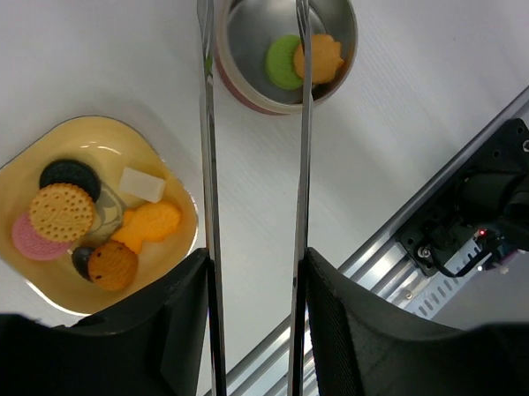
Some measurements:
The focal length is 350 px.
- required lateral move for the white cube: left
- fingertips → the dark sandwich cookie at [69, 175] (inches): 8.0
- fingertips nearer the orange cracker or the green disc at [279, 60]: orange cracker
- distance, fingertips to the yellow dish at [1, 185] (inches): 8.8
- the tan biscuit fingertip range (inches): 7.8
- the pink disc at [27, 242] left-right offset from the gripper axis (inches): left by 7.2
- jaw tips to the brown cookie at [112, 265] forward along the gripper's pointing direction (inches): 2.8
